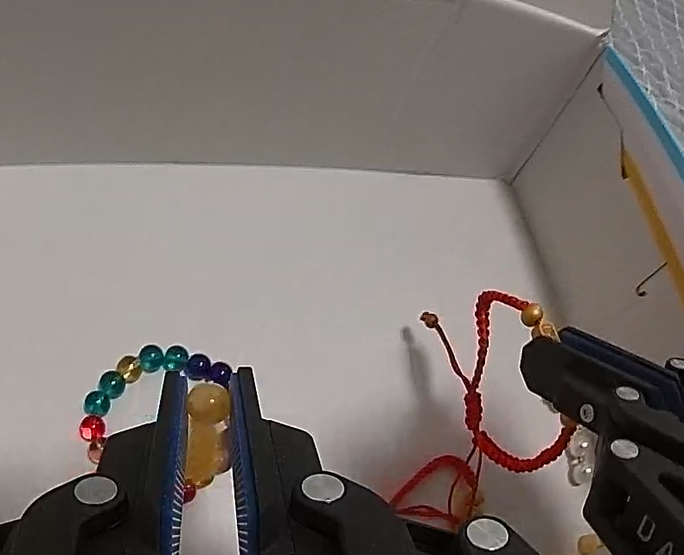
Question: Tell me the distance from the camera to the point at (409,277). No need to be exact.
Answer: 26 cm

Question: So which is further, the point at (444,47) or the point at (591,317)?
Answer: The point at (591,317)

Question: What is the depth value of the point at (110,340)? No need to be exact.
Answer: 20 cm

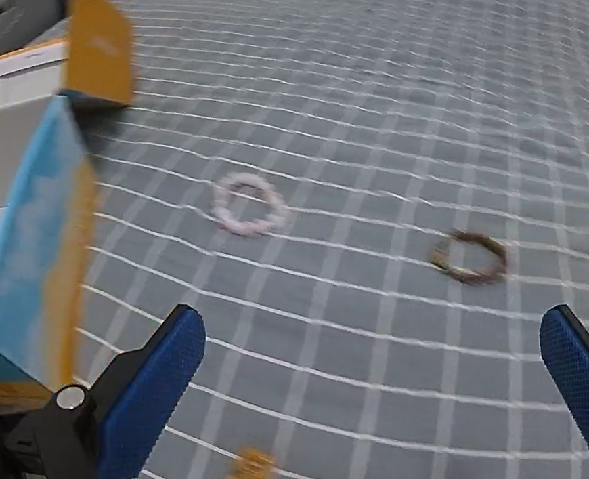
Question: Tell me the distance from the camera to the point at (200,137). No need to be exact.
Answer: 46 cm

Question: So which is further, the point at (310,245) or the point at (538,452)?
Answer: The point at (310,245)

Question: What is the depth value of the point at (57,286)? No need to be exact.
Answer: 28 cm

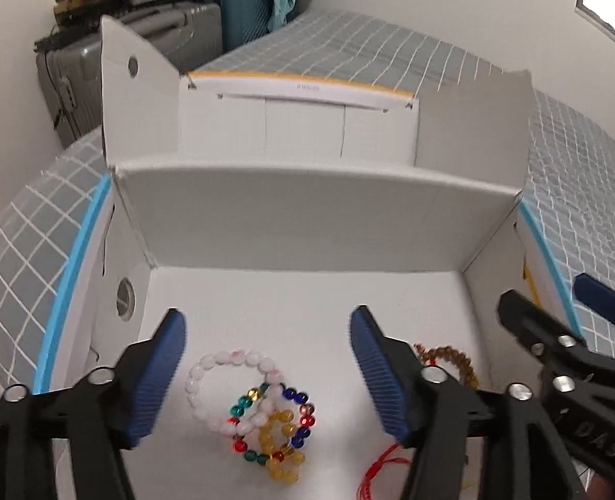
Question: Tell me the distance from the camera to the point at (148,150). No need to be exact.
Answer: 25 cm

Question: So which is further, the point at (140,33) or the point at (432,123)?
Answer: The point at (140,33)

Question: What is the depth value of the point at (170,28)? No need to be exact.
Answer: 54 cm

